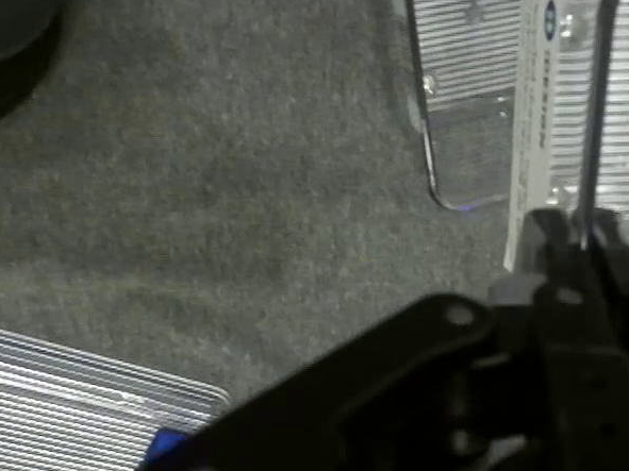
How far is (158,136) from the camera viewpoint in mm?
326

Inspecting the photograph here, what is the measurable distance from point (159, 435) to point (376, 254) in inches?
5.08

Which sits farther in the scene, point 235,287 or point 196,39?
point 235,287

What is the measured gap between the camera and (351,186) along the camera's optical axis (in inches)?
13.70

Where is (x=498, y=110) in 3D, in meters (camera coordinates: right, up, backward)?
(0.083, 0.057, -0.344)

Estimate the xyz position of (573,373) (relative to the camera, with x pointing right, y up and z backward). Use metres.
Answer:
(0.033, -0.018, -0.096)

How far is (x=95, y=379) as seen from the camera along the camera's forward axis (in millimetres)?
367

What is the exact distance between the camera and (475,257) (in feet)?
1.228

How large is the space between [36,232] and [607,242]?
0.830 ft

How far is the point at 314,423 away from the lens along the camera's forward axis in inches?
3.85

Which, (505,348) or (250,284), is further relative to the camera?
(250,284)

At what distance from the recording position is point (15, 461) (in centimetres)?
37.6

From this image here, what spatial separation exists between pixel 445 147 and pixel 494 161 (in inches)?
1.02

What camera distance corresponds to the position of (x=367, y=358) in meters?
0.110

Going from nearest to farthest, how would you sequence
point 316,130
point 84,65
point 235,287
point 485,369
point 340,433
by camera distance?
point 340,433 < point 485,369 < point 84,65 < point 316,130 < point 235,287

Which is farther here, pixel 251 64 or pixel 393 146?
pixel 393 146

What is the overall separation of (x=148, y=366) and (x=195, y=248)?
0.197 feet

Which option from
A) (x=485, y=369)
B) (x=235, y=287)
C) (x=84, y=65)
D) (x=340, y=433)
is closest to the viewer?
(x=340, y=433)

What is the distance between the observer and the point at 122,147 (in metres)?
0.326

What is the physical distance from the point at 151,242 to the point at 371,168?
0.098 meters

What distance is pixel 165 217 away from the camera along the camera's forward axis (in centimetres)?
34.1

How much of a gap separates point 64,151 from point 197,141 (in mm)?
50

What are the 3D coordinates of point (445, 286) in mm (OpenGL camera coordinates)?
(64, -25, -379)
